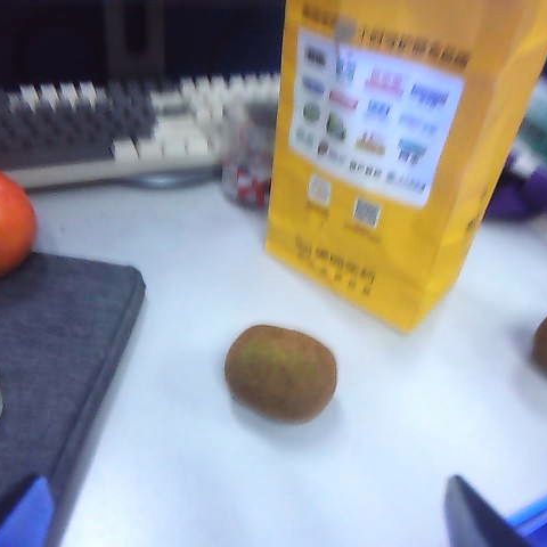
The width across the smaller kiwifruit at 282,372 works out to 0.069 m.
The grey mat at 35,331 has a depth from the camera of 0.326 m.
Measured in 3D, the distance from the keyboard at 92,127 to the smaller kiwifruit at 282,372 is 0.354 m.
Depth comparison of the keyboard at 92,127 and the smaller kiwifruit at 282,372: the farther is the keyboard.
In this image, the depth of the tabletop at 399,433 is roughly 0.332 m.
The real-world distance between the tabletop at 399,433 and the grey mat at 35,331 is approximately 0.239 m.
